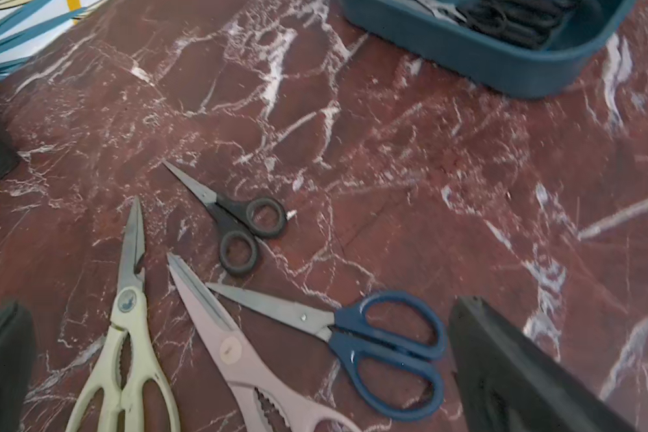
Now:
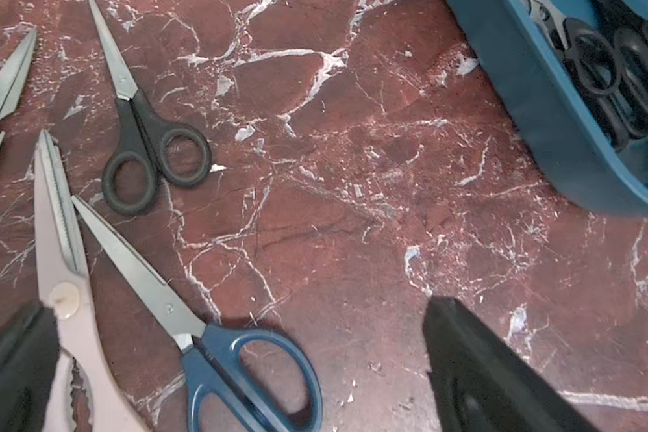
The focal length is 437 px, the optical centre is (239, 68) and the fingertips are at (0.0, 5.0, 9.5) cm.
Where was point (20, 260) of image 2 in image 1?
[188, 347]
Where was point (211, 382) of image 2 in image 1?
[359, 347]
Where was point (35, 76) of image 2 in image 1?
[148, 225]
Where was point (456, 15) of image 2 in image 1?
[392, 41]
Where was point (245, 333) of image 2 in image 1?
[363, 303]
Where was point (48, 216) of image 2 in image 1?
[196, 303]
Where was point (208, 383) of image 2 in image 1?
[357, 348]
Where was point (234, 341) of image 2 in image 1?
[359, 311]
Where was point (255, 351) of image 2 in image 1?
[377, 316]
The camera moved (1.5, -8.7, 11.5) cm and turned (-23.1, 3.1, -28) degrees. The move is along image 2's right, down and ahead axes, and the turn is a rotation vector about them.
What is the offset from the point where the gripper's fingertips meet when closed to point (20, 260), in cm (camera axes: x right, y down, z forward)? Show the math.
Same point in image 1: (188, 347)
Lens distortion: small
Corrected for the turn = (188, 347) rotated by (23.1, -3.1, 28) degrees = (102, 96)
Shift in y = 96 - 260 = -164 px
Pixels from centre = 96 - 68 = 28 px
Depth = (focal length × move down - pixels from centre × move ahead) / shift = (437 × (-8.7) - 28 × 11.5) / (-164) = (-3801.9 - 322) / (-164) = -4123.9 / (-164) = 25.1 cm
Right of the camera ≈ -12.6 cm
Down from the camera ≈ 10.4 cm
From the fingertips = (right, down, depth) - fingertips = (-12.6, 10.4, 25.1) - (0.0, 5.0, 9.5) = (-12.6, 5.4, 15.6) cm
Would closing now pinch that exact spot? no
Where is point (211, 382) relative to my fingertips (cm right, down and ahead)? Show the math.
Same point in image 1: (359, 347)
Lens distortion: small
Corrected for the turn = (359, 347) rotated by (23.1, -3.1, 28) degrees = (235, 159)
Shift in y = 159 - 382 = -223 px
Pixels from centre = 159 - 68 = 91 px
Depth = (focal length × move down - pixels from centre × move ahead) / shift = (437 × (-8.7) - 91 × 11.5) / (-223) = (-3801.9 - 1046.5) / (-223) = -4848.4 / (-223) = 21.7 cm
Right of the camera ≈ -1.4 cm
Down from the camera ≈ 14.6 cm
From the fingertips = (right, down, depth) - fingertips = (-1.4, 14.6, 21.7) - (0.0, 5.0, 9.5) = (-1.4, 9.6, 12.2) cm
Would closing now pinch that exact spot? no
